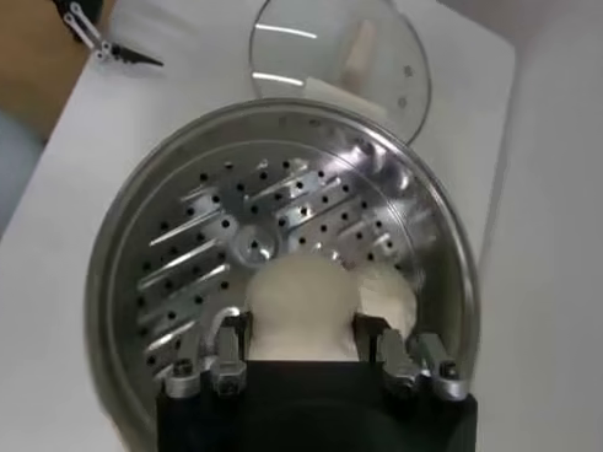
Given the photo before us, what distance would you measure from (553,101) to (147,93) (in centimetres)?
57.9

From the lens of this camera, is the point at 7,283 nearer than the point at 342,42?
Yes

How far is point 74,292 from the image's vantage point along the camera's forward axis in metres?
0.444

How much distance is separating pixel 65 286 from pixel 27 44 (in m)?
1.336

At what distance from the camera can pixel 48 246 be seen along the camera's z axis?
443 mm

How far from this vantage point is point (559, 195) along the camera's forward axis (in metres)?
0.555

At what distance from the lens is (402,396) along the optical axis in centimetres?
14.8

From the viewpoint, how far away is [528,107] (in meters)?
0.660

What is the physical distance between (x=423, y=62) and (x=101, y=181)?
1.786 ft

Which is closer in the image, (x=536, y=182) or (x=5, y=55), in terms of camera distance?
(x=536, y=182)

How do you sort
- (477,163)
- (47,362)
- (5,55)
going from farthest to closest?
(5,55)
(477,163)
(47,362)

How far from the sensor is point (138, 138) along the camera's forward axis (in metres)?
0.495

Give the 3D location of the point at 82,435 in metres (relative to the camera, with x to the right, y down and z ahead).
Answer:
(-0.238, 0.227, 0.420)

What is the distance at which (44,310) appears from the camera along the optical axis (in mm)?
430

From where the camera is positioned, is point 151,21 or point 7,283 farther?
point 151,21

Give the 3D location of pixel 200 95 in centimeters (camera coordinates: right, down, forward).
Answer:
(-13.4, -17.4, 53.4)

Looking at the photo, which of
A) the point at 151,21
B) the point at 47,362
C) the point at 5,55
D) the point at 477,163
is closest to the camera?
the point at 47,362

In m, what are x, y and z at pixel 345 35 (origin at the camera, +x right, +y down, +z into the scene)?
(0.068, -0.299, 0.641)

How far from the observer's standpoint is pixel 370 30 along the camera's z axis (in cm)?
65.0

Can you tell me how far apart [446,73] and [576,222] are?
0.336 meters

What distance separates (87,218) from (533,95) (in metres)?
0.677

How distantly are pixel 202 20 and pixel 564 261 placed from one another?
572 millimetres

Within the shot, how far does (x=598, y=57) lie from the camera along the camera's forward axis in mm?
570
